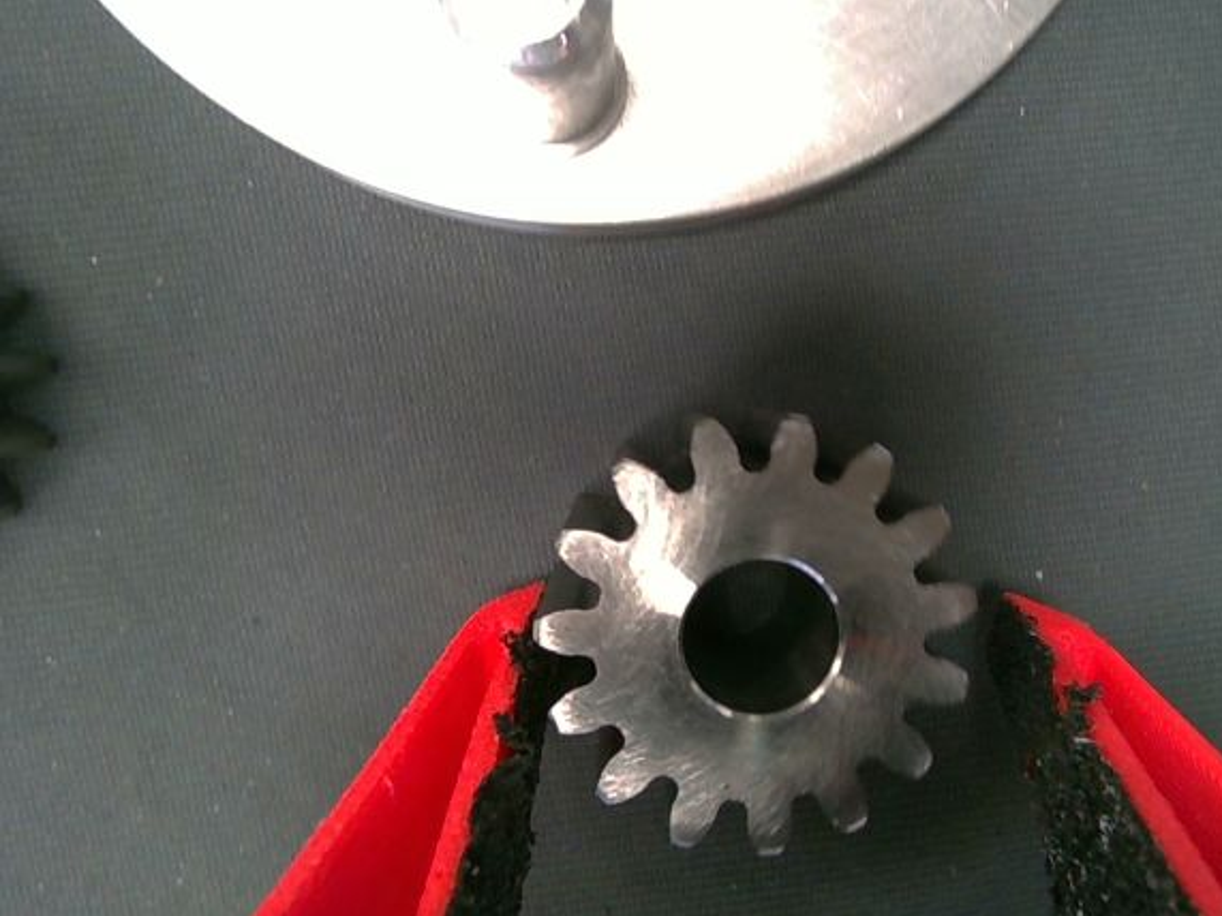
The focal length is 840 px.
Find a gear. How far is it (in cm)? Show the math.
Position in the image: (730, 747)
Edge pixels: (547, 615), (923, 646)
Size in pixels = sqrt((923 - 547)^2 + (646 - 615)^2) = 377 px
True size: about 3.7 cm
Distance from the camera = focal length * true size / size in pixels = 840 * 3.7 / 377 = 8.2 cm
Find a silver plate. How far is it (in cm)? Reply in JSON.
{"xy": [797, 31], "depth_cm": 9.4}
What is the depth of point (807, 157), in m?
0.097
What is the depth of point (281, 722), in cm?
10.2
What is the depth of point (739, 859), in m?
0.106
